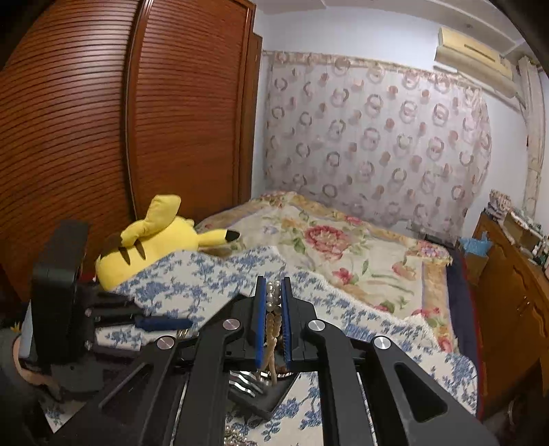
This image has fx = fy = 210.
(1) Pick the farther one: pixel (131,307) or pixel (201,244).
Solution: pixel (201,244)
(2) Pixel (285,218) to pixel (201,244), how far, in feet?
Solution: 2.0
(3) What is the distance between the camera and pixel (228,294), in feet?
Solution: 1.2
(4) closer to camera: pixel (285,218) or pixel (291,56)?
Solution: pixel (285,218)
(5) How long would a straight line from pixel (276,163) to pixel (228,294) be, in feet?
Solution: 6.6
